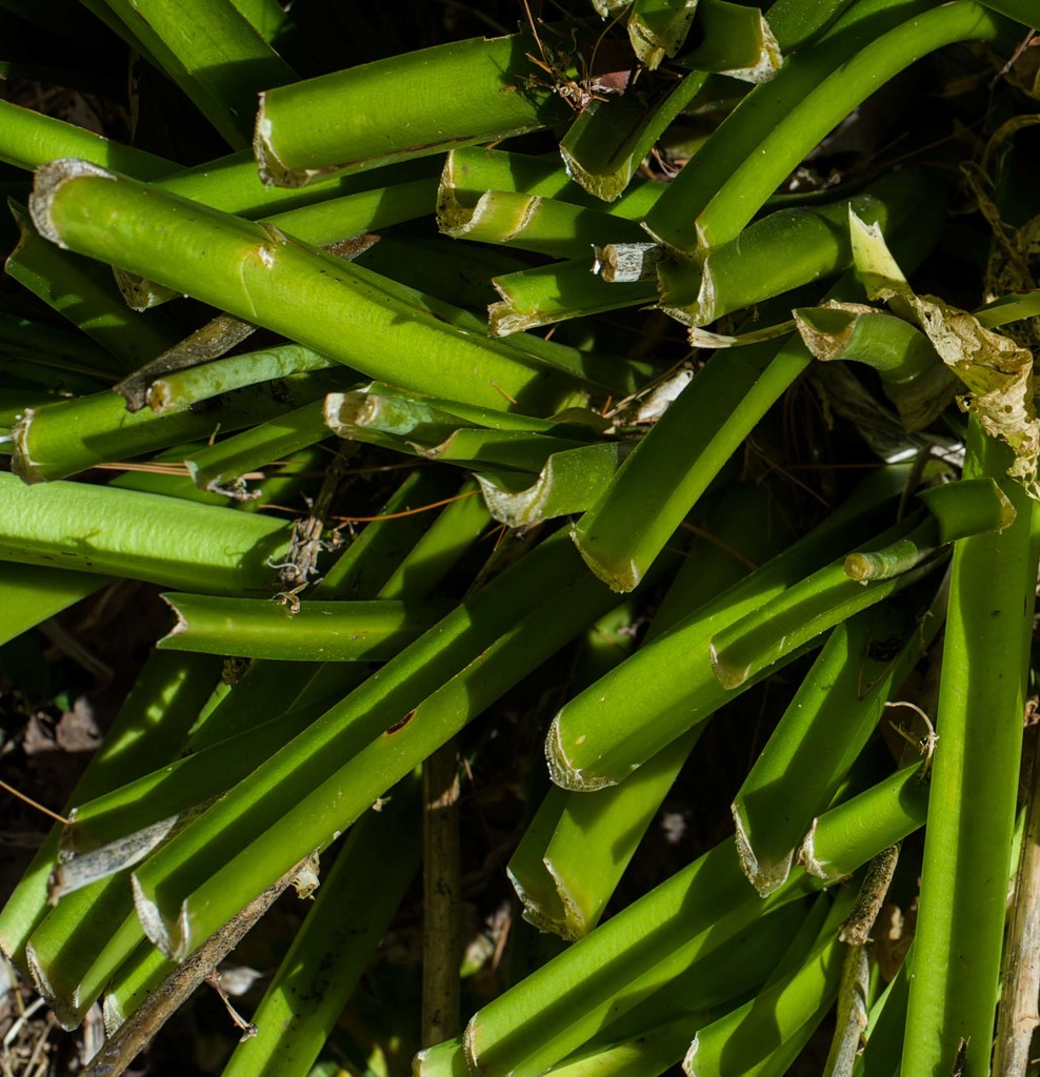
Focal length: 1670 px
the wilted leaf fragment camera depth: 46.5 centimeters
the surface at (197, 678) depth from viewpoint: 60.0 centimeters
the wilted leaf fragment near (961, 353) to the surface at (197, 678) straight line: 29.2 centimeters
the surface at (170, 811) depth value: 50.5 centimeters
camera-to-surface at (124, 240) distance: 43.0 centimeters
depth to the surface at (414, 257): 56.1 centimeters
